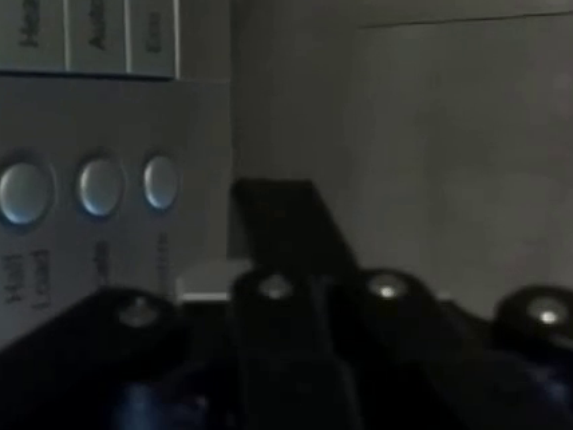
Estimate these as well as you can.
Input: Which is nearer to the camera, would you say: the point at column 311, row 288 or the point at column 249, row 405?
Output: the point at column 249, row 405
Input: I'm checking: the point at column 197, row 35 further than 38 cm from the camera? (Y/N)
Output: N
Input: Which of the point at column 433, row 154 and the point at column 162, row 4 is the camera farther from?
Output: the point at column 433, row 154
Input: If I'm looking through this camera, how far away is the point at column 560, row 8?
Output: 89.3 cm
